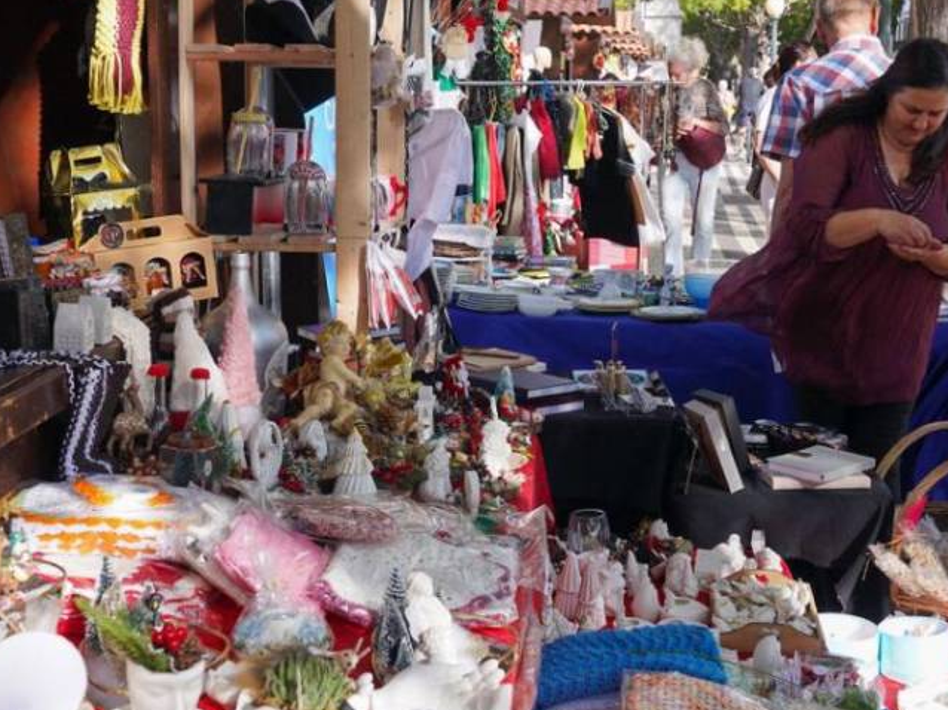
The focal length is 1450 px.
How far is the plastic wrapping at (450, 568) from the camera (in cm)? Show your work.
Endpoints: (321, 576), (517, 581)
Real span ≈ 33.8 cm
Span in the image = √((517 - 321)² + (581 - 576)²) = 196 px
Distance = focal length · real span / span in the image = 1450 · 33.8 / 196 = 250.1 cm
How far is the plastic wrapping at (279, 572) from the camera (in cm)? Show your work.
Endpoints: (253, 507), (253, 654)
Real span ≈ 23.8 cm
Span in the image = 654 - 507 = 147 px
Distance = focal length · real span / span in the image = 1450 · 23.8 / 147 = 234.8 cm
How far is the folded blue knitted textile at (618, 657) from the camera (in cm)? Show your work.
Endpoints: (536, 677), (721, 648)
Real span ≈ 33.4 cm
Span in the image = √((721 - 536)² + (677 - 648)²) = 187 px
Distance = focal length · real span / span in the image = 1450 · 33.4 / 187 = 259.0 cm
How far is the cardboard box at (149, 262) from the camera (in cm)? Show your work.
Endpoints: (78, 252), (215, 252)
Real span ≈ 35.8 cm
Span in the image = 215 - 78 = 137 px
Distance = focal length · real span / span in the image = 1450 · 35.8 / 137 = 378.9 cm
